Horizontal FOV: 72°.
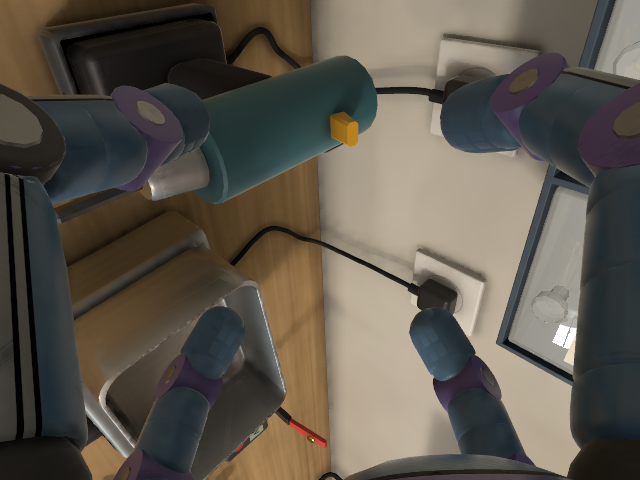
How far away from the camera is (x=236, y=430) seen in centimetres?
44.7

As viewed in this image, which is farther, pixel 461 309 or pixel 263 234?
pixel 263 234

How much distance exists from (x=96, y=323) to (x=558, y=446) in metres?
0.49

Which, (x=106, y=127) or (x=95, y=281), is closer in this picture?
(x=106, y=127)

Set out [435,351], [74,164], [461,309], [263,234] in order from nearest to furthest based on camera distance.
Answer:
[74,164], [435,351], [461,309], [263,234]

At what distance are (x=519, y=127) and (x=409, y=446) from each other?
2.381ft

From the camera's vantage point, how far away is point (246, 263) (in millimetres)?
539

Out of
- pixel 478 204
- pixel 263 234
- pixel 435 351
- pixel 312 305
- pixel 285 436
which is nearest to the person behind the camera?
pixel 435 351

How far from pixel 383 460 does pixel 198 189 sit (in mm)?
748

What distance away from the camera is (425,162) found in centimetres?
44.5

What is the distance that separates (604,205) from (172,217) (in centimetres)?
38.9

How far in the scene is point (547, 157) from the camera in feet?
0.33

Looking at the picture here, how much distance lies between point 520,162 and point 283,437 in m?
0.64

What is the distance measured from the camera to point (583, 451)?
5.6cm

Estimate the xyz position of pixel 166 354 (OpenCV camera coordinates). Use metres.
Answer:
(-0.144, 0.108, 0.414)

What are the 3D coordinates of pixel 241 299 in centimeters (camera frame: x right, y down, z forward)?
(-7.2, 5.4, 40.1)

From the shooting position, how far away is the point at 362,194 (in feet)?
1.75

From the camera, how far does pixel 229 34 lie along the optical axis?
1.318ft

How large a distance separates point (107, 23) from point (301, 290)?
428 mm

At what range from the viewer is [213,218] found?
47.3 cm

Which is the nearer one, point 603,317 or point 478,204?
point 603,317

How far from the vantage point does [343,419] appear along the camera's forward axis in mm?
861

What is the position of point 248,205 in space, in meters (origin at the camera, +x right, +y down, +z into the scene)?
(-0.082, -0.039, 0.503)
